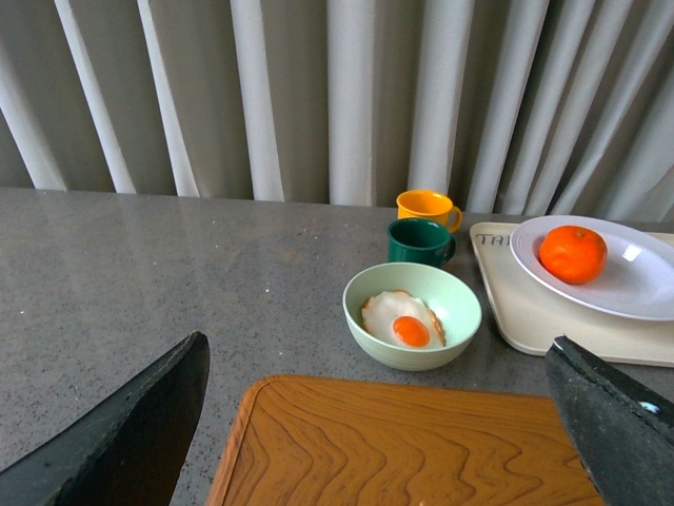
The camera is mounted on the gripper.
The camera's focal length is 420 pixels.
The horizontal offset in the image from the tool tip to the tray at (532,315) is 212 mm to the right.
The tray at (532,315) appears at a camera distance of 471 mm.
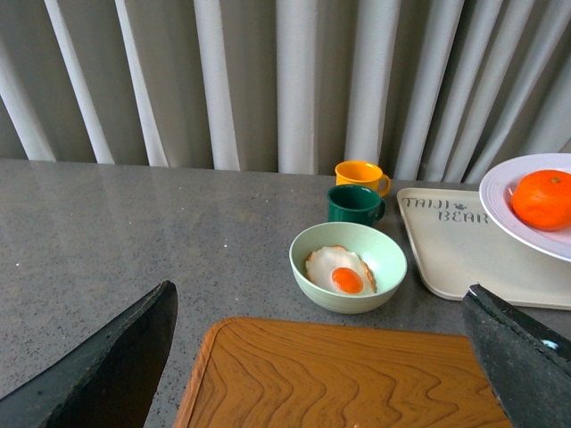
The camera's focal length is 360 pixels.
The horizontal offset in the image from the tool tip to the round bright orange mandarin is 290 mm to the right.
The round bright orange mandarin appears at a camera distance of 410 mm.
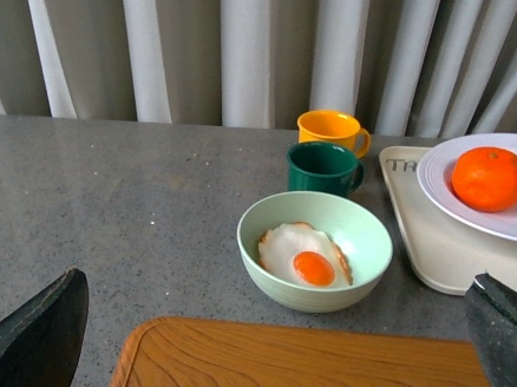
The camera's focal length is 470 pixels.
The horizontal offset in the image from the tool tip to the tray at (447,251) is 210 mm to the right.
The tray at (447,251) appears at a camera distance of 471 mm.
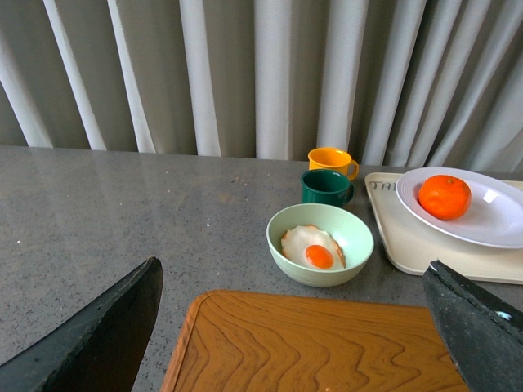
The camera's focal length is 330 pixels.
The horizontal offset in the image from the tool tip to the tray at (413,244) is 213 mm to the right.
The tray at (413,244) appears at a camera distance of 472 mm.
